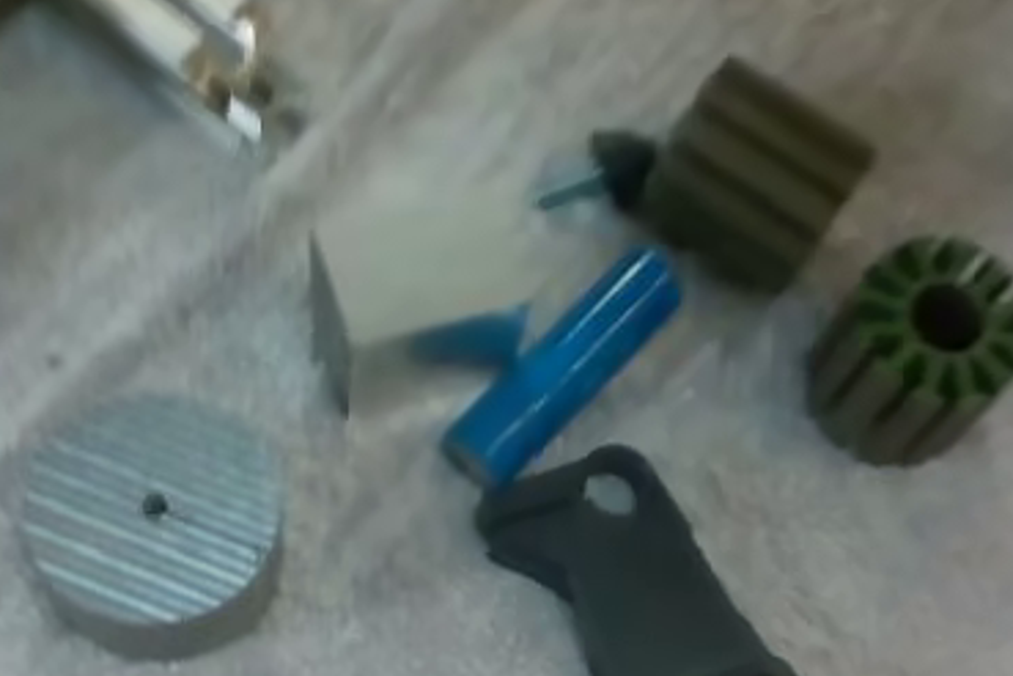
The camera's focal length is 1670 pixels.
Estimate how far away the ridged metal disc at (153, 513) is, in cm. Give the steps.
Real size ≈ 5.3 cm
Opposite edges: (153, 397), (153, 658)
Size in pixels = 658 - 397 = 261 px
Depth = focal length × real size / size in pixels = 1670 × 5.3 / 261 = 33.9 cm
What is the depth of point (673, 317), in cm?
39.4
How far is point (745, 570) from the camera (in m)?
0.377
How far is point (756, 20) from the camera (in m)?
0.426
